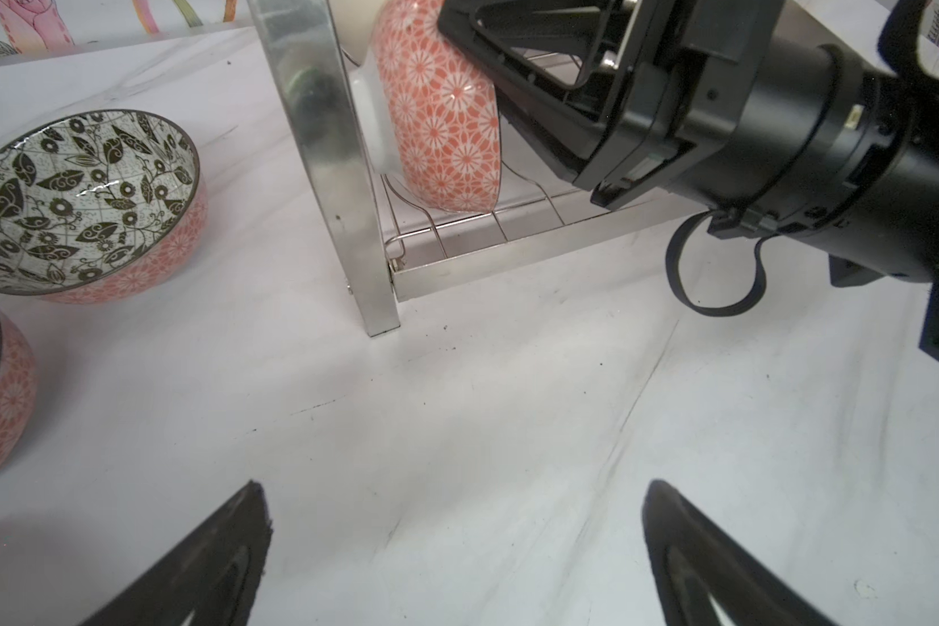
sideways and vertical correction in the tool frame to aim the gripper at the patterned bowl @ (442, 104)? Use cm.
0.4 cm left, 8.0 cm up.

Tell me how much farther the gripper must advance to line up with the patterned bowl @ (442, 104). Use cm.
Approx. 11.2 cm.

